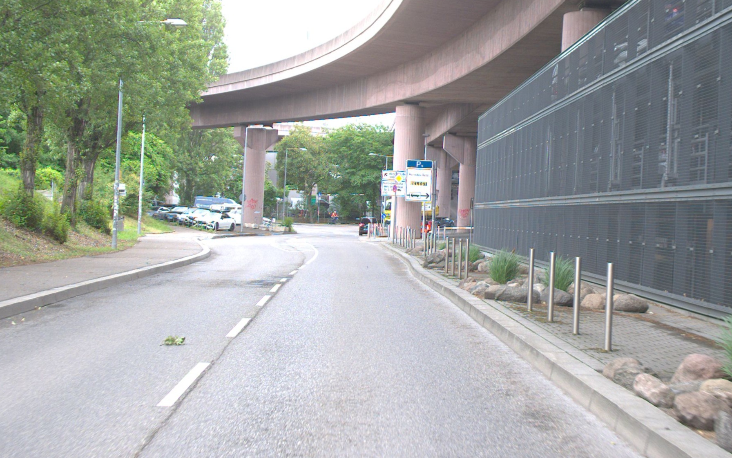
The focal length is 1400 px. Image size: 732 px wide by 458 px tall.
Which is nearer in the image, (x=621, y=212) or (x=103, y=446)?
(x=103, y=446)

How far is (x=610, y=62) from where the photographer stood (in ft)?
105

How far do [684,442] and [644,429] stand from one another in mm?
808

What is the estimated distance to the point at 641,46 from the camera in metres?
28.4

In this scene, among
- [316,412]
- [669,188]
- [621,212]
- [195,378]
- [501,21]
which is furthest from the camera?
[501,21]

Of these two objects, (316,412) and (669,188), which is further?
(669,188)

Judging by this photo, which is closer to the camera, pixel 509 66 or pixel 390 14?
pixel 509 66

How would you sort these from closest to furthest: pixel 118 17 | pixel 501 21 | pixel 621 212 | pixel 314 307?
pixel 314 307, pixel 621 212, pixel 118 17, pixel 501 21

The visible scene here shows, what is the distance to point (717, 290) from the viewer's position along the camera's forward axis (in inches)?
847

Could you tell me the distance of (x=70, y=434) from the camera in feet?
30.9

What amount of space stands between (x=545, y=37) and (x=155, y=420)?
44925mm

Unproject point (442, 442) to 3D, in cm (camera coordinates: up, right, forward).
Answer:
(-141, 51, 931)

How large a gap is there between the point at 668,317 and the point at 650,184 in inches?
222

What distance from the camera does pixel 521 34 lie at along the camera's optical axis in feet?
189

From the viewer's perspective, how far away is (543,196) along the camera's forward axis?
1699 inches

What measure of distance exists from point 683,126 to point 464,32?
4852cm

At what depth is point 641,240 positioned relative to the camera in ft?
91.4

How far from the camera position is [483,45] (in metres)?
69.1

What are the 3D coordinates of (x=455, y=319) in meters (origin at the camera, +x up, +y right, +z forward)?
(-1.32, 1.32, 20.57)

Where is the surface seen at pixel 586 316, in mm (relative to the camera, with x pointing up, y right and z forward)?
(-1255, 3181, 20211)

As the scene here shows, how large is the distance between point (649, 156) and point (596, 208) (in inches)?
235

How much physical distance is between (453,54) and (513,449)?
70.8 m

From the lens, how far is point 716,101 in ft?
72.5
